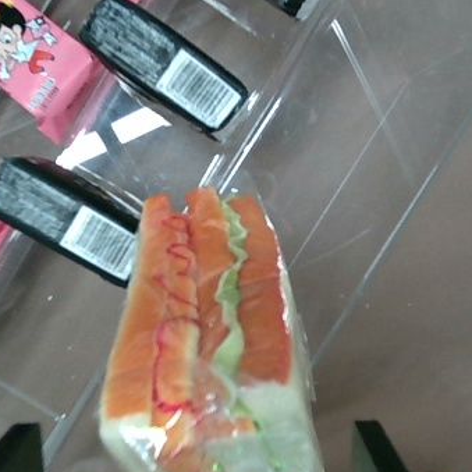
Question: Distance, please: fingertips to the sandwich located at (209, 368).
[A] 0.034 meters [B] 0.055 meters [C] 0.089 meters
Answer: [A] 0.034 meters

